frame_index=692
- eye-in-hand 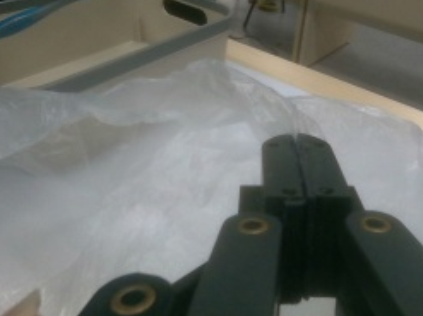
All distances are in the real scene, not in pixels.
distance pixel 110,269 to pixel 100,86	14.8 centimeters
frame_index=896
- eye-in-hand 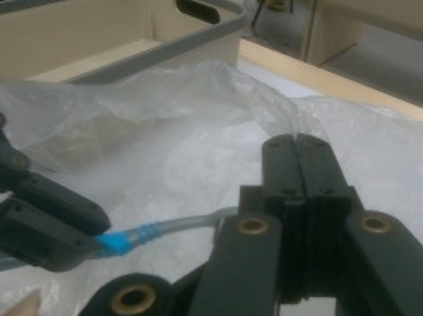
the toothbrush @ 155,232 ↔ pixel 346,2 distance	165.3 centimeters
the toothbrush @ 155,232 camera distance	18.7 centimeters
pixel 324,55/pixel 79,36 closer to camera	pixel 79,36
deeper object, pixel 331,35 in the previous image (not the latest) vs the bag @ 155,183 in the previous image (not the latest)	pixel 331,35 in the previous image (not the latest)
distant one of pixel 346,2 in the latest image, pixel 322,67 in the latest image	pixel 322,67 in the latest image
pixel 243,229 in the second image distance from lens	7.1 centimeters
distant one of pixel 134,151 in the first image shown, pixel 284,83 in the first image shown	pixel 284,83 in the first image shown
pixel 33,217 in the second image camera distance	16.2 centimeters
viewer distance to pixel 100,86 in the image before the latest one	32.2 centimeters
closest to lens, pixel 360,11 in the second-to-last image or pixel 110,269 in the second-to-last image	pixel 110,269 in the second-to-last image
